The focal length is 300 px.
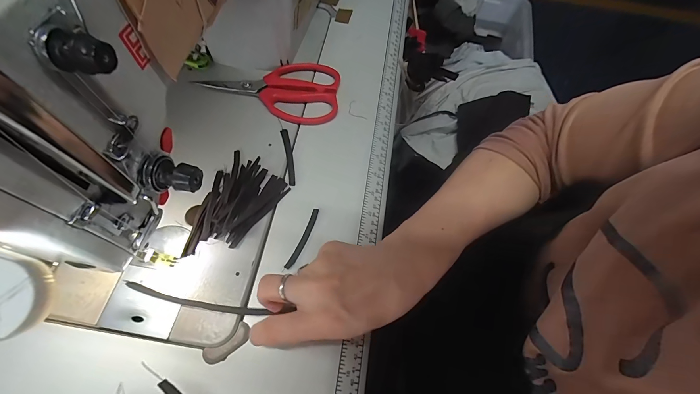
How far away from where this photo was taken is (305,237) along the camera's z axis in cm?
30.3

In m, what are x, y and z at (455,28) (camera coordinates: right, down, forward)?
(0.336, -0.536, 0.951)

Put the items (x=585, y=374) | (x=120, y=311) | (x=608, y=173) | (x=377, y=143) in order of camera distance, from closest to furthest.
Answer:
(x=585, y=374), (x=608, y=173), (x=120, y=311), (x=377, y=143)

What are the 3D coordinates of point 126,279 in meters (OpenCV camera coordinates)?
(-0.204, 0.075, 0.273)

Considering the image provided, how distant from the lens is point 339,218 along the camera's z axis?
12.36 inches

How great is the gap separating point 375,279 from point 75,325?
0.261 metres

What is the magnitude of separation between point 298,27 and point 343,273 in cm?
32.8

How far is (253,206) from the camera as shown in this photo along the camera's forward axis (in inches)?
12.13

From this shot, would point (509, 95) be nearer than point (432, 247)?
No

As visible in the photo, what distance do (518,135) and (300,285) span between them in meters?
0.246

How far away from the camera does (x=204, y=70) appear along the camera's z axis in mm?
391

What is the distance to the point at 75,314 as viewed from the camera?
0.260 m

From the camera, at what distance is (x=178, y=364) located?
0.811 ft

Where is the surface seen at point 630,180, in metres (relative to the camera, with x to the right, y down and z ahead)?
(0.181, -0.010, 0.193)

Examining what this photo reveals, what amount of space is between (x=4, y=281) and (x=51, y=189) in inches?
1.67

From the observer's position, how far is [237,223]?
29.8 centimetres

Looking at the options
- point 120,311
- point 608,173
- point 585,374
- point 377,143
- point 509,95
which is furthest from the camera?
point 509,95

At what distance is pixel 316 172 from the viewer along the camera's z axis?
339mm

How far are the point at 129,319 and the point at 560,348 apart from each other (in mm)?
336

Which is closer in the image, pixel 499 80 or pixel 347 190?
pixel 347 190

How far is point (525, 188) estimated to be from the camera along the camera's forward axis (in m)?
0.280

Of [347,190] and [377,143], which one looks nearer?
[347,190]

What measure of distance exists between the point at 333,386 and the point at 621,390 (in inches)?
7.57
